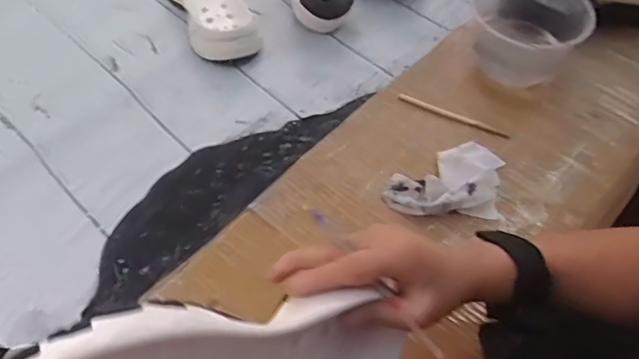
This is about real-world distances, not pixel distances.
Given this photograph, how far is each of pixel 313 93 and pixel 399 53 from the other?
13.8 cm

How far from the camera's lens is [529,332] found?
405mm

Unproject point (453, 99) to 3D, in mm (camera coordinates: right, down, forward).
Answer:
(154, -92, 642)

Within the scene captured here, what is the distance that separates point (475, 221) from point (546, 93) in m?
0.213

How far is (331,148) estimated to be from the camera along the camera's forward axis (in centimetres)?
58.9

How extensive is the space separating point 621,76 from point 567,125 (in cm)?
13.9

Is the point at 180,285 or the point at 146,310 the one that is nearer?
the point at 146,310

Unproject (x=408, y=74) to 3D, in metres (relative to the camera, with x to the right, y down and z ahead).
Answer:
(0.104, -0.123, 0.659)

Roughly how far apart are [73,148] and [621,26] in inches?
27.63

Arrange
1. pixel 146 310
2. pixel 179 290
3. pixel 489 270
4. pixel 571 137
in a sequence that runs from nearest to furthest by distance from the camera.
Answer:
pixel 146 310
pixel 489 270
pixel 179 290
pixel 571 137

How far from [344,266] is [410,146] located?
0.940ft

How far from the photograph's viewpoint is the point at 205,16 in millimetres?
735

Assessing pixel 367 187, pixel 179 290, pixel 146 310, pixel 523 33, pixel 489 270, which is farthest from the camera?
pixel 523 33

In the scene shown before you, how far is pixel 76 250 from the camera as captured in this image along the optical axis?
0.545 m

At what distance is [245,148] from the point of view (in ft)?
2.051

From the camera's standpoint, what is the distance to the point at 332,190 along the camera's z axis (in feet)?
1.844

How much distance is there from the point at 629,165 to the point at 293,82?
0.400 metres

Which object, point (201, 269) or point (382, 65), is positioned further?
point (382, 65)

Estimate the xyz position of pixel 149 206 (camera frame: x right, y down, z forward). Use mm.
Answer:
(-175, 28, 576)

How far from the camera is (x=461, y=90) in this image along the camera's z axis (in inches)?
25.58

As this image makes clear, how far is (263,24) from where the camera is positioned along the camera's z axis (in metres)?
0.755

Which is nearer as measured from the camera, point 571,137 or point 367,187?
point 367,187

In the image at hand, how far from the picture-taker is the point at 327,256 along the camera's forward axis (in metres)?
0.352
